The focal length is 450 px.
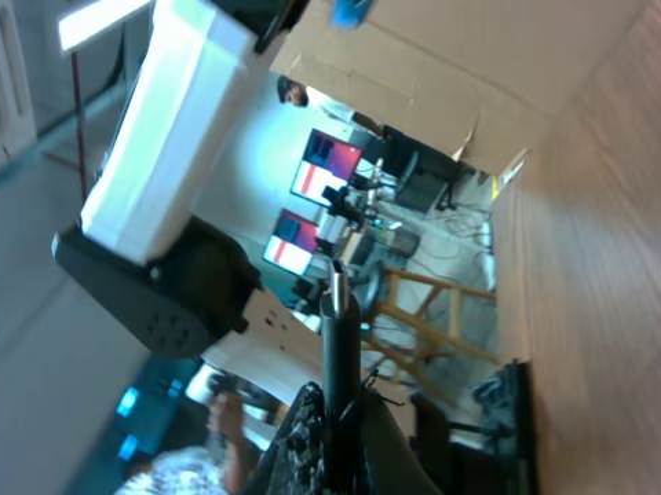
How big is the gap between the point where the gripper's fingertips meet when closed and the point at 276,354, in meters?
0.266

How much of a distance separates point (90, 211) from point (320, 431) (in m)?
0.291

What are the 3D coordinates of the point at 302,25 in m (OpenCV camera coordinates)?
(-0.049, -0.394, 0.792)

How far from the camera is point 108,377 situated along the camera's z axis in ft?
14.379

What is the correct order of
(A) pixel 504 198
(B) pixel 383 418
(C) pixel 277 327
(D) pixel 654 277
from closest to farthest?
(B) pixel 383 418
(C) pixel 277 327
(D) pixel 654 277
(A) pixel 504 198

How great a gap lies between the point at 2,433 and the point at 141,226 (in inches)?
165.21

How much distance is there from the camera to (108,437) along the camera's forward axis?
4.352 metres

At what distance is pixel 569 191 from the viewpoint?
0.635 metres

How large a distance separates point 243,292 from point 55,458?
15.087 ft

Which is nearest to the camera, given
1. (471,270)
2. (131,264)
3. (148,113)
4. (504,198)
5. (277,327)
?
(148,113)

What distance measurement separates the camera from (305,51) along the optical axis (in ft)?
2.710

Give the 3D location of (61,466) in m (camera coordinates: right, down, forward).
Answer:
(-2.343, 1.916, 3.998)

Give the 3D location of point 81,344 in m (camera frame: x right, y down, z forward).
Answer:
(-2.204, 0.863, 4.071)

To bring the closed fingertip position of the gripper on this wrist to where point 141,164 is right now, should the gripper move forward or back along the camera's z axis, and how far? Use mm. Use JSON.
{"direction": "forward", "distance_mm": 188}

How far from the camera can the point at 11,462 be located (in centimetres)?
354.4

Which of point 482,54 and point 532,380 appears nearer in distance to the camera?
point 532,380

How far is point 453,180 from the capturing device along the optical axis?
12.020 ft

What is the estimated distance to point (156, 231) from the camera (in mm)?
306

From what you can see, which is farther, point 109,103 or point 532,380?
point 109,103

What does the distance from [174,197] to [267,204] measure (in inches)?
160.14

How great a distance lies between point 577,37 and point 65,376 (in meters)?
4.472

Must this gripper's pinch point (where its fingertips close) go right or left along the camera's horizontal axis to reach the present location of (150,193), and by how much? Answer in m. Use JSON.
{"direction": "left", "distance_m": 0.119}

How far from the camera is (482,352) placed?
2.173m

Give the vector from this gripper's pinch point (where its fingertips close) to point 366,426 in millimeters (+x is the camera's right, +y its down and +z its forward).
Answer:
(1, -5, -22)

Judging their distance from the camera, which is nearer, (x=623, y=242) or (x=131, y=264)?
(x=131, y=264)

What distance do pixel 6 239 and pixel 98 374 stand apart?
5.489ft

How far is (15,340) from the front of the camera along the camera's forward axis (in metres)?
3.453
